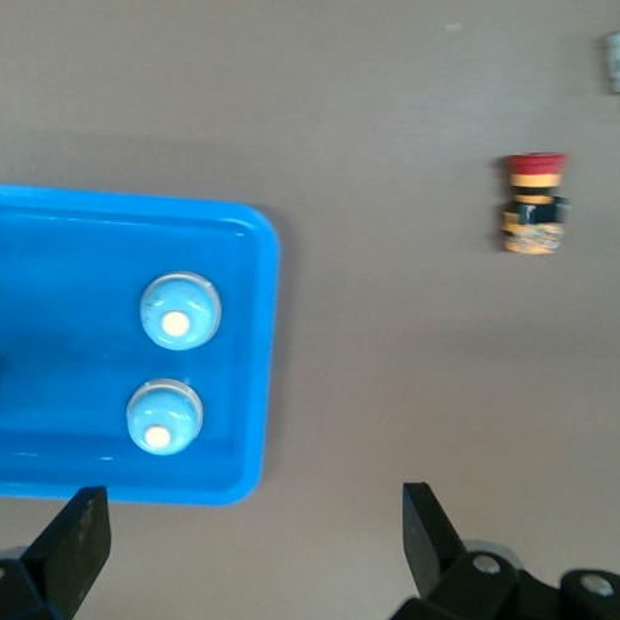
in-hand camera vertical offset from the tool axis to the tray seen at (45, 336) (mm; use signs: + is down): -9
remaining stroke from the jaw tips to the tray (mm): 260
the tray left or right of hand: left
